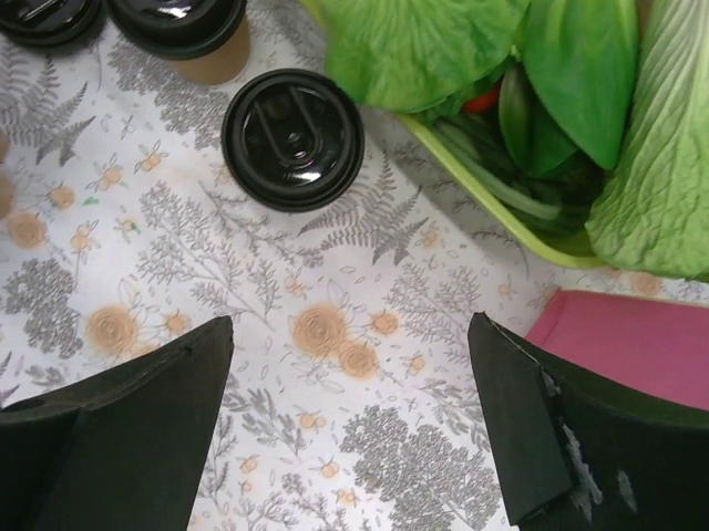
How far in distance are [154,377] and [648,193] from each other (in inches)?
10.54

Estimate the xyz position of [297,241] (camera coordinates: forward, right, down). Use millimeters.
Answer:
(364, -48, -24)

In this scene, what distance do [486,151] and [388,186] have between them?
84 mm

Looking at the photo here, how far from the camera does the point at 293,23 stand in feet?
1.18

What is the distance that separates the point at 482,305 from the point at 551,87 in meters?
0.19

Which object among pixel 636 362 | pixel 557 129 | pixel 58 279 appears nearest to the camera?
pixel 636 362

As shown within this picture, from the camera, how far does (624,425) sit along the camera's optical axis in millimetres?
65

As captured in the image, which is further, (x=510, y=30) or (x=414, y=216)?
(x=414, y=216)

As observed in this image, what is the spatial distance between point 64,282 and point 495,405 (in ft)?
1.19

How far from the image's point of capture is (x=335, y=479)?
373 millimetres

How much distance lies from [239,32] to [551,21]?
0.658 feet

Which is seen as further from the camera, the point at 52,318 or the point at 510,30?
the point at 52,318

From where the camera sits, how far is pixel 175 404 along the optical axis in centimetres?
10.3

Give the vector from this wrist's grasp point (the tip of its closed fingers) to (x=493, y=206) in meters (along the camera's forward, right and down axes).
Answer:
(0.141, 0.094, -0.062)

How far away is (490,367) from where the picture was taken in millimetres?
129

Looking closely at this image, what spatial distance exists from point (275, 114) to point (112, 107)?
7.18 inches

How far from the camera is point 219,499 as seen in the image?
1.207 feet

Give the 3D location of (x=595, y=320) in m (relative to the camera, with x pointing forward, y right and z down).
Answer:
(0.295, 0.164, 0.034)

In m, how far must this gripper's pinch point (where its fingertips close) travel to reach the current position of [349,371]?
0.23

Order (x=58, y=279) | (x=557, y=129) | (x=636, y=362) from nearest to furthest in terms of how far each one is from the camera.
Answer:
(x=636, y=362) → (x=557, y=129) → (x=58, y=279)

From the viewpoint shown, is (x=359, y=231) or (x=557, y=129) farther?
(x=359, y=231)

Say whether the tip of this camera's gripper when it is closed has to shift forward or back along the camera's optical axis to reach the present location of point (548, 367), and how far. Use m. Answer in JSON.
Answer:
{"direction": "back", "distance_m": 0.052}

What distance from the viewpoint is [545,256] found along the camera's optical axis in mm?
295

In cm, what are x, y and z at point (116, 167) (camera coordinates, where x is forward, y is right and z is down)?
(35.4, -19.5, -8.4)

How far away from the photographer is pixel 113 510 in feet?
0.26

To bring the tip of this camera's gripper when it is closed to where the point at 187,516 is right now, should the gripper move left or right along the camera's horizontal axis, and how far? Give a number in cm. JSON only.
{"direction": "left", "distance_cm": 4.2}

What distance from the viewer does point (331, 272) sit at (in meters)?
0.37
